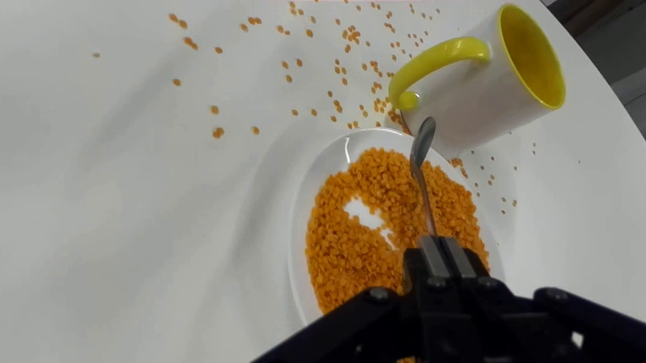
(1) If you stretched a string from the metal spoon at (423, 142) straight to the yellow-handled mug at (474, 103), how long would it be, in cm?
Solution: 6.5 cm
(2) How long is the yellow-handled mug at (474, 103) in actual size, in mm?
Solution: 124 mm
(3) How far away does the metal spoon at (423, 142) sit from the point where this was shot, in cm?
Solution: 24.7 cm
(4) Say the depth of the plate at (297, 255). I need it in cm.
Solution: 21.6 cm
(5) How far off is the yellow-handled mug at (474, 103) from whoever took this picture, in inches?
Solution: 11.2 in
